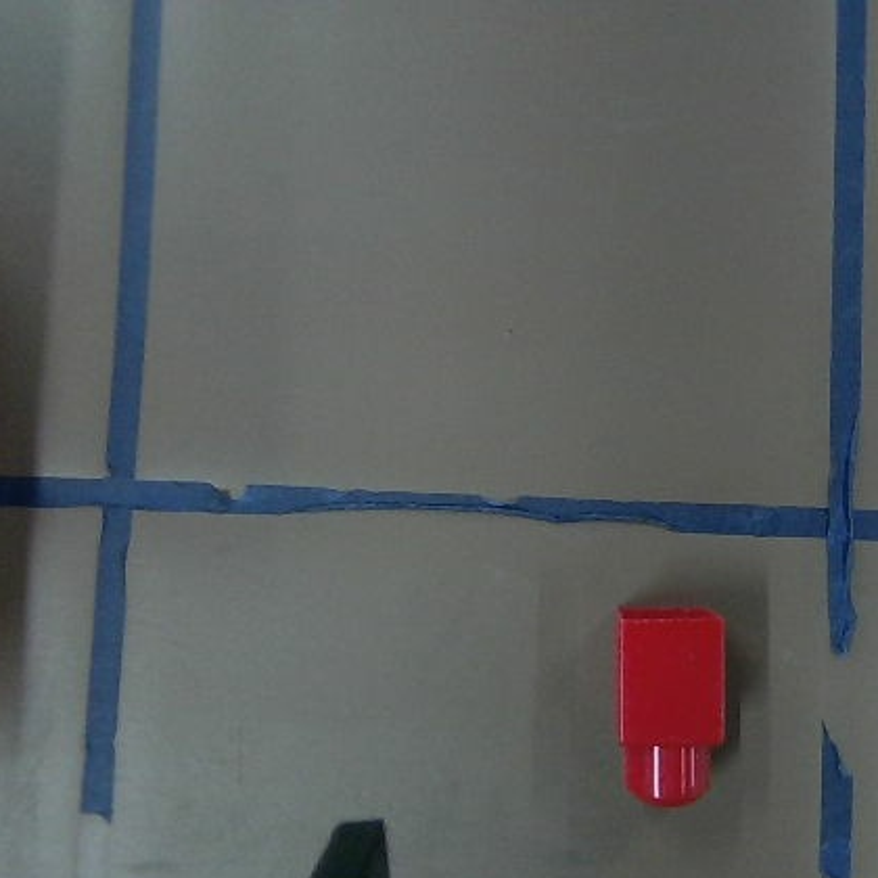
longest dimension the red block
Give it in inches. Number only.
2.3
Can you tell whether the red block is broader than 0.8 inches?
Yes
Along the viewing direction, how far away is the red block in inches? Number only.
11.2
